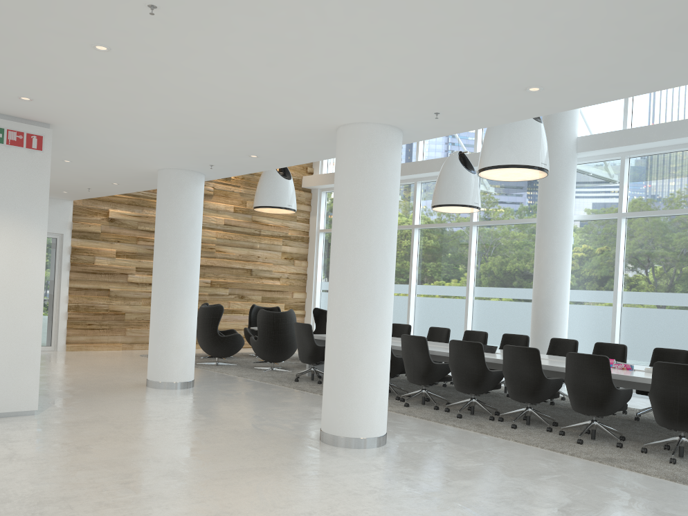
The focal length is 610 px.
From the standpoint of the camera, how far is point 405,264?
48.4 feet

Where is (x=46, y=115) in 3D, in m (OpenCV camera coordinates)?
(-3.00, -1.43, 6.29)

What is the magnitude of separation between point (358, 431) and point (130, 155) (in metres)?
4.70

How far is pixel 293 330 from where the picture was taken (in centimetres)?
1099

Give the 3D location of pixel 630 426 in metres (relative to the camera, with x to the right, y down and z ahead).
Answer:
(3.58, 2.10, 7.54)

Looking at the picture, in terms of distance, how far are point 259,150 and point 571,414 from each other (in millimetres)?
5336

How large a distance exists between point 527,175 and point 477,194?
2.97 meters

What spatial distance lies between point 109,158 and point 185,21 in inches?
191

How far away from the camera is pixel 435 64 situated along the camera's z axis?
4405mm

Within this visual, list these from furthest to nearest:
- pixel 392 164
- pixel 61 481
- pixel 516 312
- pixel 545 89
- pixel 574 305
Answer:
pixel 516 312 → pixel 574 305 → pixel 392 164 → pixel 545 89 → pixel 61 481

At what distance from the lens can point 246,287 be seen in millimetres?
15353

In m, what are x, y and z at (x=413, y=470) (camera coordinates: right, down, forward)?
(0.59, 1.80, 5.10)

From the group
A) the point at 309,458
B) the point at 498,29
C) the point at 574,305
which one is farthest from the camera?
the point at 574,305

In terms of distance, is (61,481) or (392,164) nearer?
(61,481)

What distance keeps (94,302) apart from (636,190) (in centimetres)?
1085

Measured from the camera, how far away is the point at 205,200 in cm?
1469

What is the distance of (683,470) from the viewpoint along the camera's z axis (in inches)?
217

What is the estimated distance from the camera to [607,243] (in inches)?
447

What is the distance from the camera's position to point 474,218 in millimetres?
13374

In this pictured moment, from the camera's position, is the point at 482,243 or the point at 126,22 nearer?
the point at 126,22

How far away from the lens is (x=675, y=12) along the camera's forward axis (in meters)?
3.47

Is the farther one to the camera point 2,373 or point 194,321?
point 194,321

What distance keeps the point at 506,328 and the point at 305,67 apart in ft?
30.7
